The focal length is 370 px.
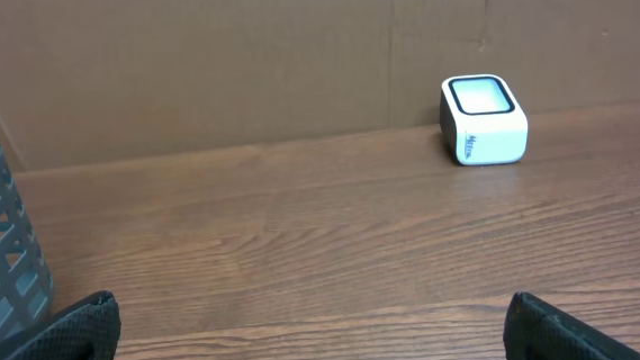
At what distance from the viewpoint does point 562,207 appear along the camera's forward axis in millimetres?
400

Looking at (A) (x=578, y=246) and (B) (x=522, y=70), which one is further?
(B) (x=522, y=70)

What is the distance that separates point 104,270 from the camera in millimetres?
362

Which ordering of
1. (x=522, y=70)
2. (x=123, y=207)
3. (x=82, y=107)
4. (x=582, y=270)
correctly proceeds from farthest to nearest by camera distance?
(x=522, y=70) > (x=82, y=107) > (x=123, y=207) > (x=582, y=270)

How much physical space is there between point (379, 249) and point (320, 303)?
8.7 centimetres

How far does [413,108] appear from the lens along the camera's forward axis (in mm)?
619

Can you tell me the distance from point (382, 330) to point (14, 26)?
63.1cm

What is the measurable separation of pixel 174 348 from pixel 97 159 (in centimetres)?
45.4

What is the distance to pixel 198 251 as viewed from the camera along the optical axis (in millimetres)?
380

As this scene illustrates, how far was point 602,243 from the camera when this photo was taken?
0.348 metres

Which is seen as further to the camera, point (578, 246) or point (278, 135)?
point (278, 135)

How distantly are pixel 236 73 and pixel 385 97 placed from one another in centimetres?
24.1

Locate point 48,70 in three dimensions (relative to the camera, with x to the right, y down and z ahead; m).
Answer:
(-0.411, -0.167, 0.535)

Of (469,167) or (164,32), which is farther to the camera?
(164,32)

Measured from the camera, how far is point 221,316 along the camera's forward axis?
0.993ft

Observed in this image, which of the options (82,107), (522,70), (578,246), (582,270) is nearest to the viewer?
(582,270)

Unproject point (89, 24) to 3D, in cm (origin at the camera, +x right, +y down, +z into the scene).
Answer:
(-33.2, -22.5, 51.2)

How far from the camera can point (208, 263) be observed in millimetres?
361

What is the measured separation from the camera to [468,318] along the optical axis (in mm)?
285

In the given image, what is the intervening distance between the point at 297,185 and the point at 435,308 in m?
0.246

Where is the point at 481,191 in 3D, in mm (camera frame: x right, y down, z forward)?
(191, 14, 438)

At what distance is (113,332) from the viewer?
8.9cm

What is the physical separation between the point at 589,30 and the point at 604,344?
2.261ft
